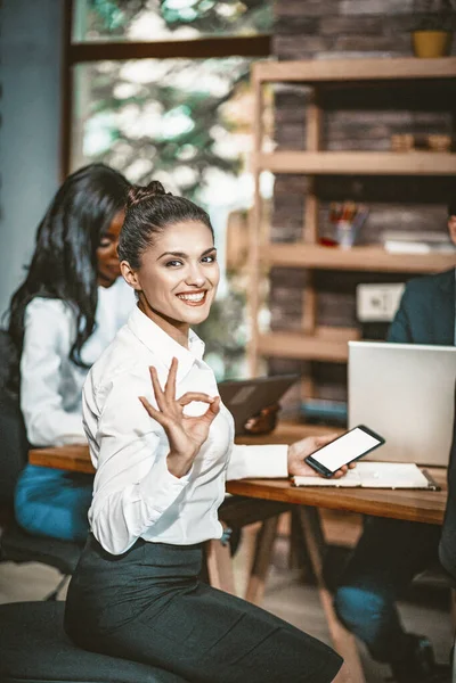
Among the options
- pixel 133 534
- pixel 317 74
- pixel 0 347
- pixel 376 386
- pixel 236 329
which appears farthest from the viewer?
pixel 236 329

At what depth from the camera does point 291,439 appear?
2830mm

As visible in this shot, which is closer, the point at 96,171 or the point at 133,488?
the point at 133,488

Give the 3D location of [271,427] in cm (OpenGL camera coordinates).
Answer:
(13, -25, -291)

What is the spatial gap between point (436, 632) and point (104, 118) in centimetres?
324

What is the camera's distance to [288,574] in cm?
407

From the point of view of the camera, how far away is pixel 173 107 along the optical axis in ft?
17.0

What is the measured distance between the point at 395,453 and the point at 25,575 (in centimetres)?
199

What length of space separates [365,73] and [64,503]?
7.62 feet

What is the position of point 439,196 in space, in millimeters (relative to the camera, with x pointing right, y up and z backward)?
(960, 660, -4512)

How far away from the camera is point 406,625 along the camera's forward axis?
3.53 meters

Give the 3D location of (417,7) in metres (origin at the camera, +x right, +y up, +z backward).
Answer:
(0.85, 1.50, -4.45)

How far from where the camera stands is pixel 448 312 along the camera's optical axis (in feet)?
10.5

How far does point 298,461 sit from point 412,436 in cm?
33

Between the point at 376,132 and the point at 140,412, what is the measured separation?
10.4 feet

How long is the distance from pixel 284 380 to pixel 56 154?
299cm

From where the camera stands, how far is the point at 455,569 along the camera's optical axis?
1.93 meters

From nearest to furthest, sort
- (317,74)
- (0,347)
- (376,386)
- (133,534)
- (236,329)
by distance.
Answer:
1. (133,534)
2. (376,386)
3. (0,347)
4. (317,74)
5. (236,329)

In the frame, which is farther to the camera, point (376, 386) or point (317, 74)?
point (317, 74)

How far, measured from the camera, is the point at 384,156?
4.15 meters

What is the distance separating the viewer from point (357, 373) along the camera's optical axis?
2.51 meters

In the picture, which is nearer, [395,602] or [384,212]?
[395,602]

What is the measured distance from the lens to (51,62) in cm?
531
